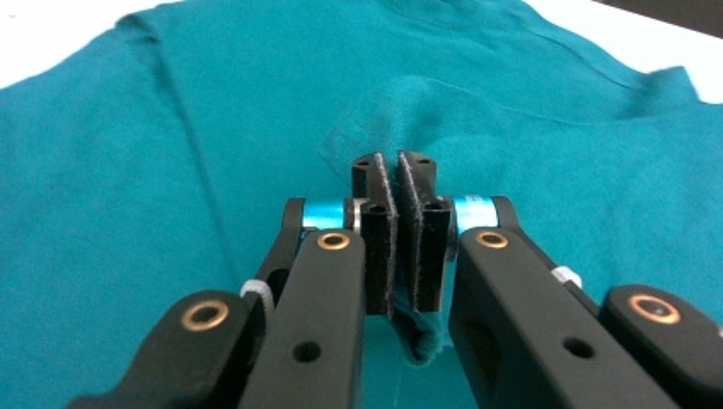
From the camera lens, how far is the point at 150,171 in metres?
0.211

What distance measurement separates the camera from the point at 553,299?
0.197 feet

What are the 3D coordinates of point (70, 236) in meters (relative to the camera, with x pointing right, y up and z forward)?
(-0.151, -0.017, 0.191)

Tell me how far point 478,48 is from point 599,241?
164 mm

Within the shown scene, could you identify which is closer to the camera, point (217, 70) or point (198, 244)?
point (198, 244)

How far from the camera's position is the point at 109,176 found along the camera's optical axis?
20.9 centimetres

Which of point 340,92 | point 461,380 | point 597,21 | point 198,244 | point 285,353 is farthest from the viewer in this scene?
point 597,21

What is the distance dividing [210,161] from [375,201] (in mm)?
151

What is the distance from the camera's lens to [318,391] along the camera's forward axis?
0.149 ft

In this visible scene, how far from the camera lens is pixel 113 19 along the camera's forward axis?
12.18 inches

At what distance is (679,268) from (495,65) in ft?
0.551

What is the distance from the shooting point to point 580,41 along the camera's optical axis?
28.1 centimetres

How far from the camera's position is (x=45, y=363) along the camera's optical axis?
6.41 inches

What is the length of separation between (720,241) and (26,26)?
0.501 m

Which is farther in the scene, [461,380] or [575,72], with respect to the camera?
[575,72]

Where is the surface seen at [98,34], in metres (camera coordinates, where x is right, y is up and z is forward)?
(-0.212, 0.136, 0.296)

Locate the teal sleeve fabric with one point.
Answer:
(401, 109)

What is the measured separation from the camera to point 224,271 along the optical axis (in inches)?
7.00
